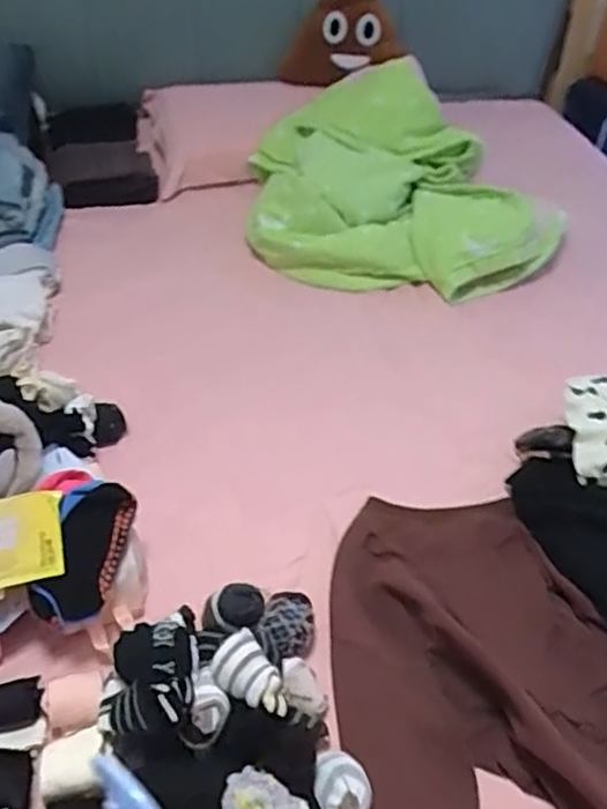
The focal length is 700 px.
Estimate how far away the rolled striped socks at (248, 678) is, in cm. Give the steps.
Edges: (227, 637), (284, 717)
True size ≈ 10.2 cm
Size in the image = √((284 - 227)² + (717 - 637)²) = 98 px
Distance = focal length · true size / size in the image = 700 · 10.2 / 98 = 72.9 cm
